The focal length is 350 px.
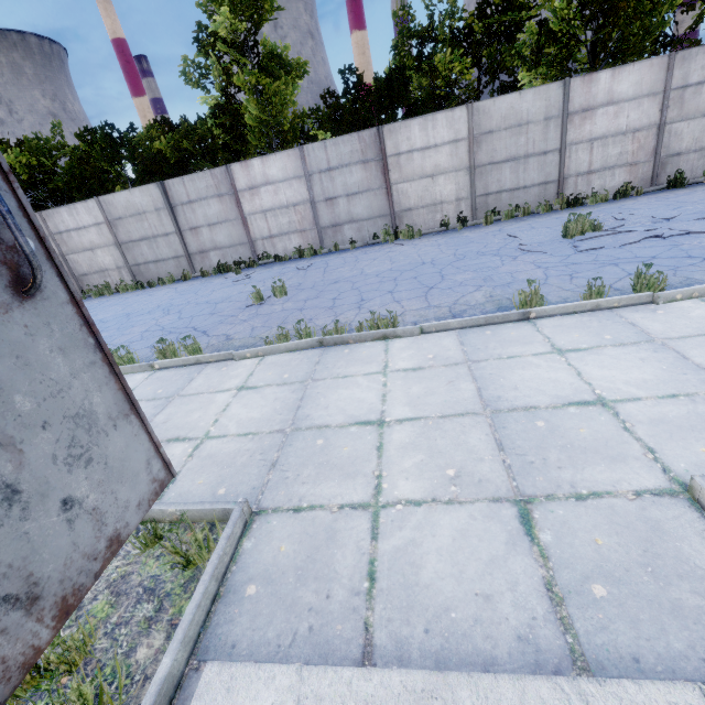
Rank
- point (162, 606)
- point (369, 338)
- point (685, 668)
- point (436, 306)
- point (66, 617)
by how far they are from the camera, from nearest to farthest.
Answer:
point (66, 617) → point (685, 668) → point (162, 606) → point (369, 338) → point (436, 306)

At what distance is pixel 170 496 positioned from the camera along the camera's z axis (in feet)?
10.4

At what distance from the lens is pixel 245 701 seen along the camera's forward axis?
4.93 ft

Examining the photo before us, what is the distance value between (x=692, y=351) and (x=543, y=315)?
162 cm

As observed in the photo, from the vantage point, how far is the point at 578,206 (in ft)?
39.1

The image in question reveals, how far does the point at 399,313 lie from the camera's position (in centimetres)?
618

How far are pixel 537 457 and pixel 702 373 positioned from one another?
193cm

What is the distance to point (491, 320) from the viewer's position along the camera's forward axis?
196 inches

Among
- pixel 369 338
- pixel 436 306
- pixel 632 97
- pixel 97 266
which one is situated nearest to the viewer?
pixel 369 338

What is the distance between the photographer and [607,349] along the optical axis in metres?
3.88

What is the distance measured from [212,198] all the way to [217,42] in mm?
5458

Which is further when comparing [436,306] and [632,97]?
[632,97]

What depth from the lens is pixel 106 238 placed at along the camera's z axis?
15.0m

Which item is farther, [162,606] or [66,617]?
[162,606]

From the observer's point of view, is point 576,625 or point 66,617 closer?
point 66,617

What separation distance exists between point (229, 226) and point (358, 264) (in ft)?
22.3

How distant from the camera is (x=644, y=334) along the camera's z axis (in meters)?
4.00

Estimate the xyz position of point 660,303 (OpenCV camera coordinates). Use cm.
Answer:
(399, -63, 456)

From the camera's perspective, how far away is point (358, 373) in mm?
4508

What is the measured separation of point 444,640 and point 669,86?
15940 mm

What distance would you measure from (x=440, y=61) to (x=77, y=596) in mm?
23597

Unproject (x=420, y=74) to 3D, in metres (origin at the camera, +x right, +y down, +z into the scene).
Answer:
(3.29, -13.50, 17.11)

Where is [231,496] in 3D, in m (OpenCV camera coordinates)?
(-1.03, 1.23, 3.02)
